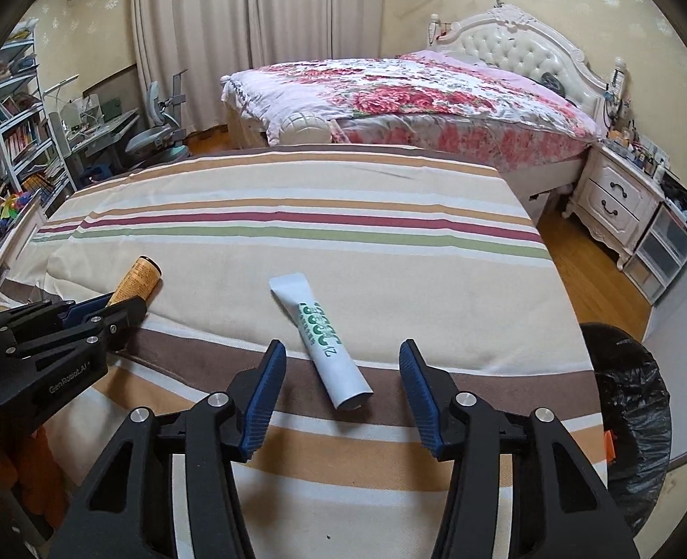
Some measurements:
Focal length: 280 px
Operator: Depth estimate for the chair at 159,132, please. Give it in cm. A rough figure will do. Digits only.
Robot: 150
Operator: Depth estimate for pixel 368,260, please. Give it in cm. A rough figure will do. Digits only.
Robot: 18
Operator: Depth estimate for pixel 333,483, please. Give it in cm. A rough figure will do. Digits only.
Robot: 10
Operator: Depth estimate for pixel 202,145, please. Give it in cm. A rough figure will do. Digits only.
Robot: 213
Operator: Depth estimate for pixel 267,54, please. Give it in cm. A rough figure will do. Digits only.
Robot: 188
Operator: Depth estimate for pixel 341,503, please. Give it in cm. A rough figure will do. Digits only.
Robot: 9
